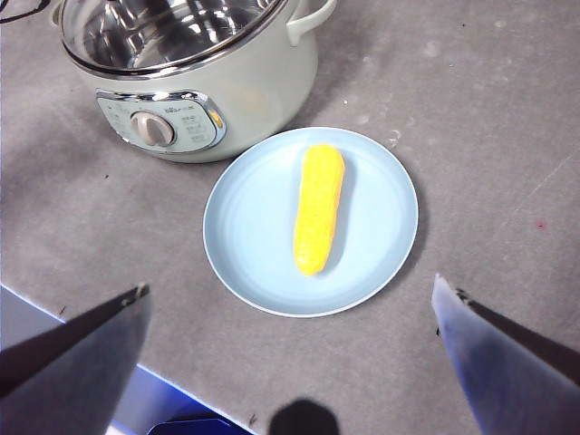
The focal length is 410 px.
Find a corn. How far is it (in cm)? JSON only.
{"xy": [323, 163], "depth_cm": 38.1}
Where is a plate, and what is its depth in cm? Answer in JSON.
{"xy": [252, 203], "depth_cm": 41.7}
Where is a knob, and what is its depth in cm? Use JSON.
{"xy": [149, 126], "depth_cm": 37.8}
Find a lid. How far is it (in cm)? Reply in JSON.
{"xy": [125, 36], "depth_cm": 45.6}
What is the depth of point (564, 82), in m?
0.43
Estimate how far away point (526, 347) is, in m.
0.09
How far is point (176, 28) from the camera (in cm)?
49.2
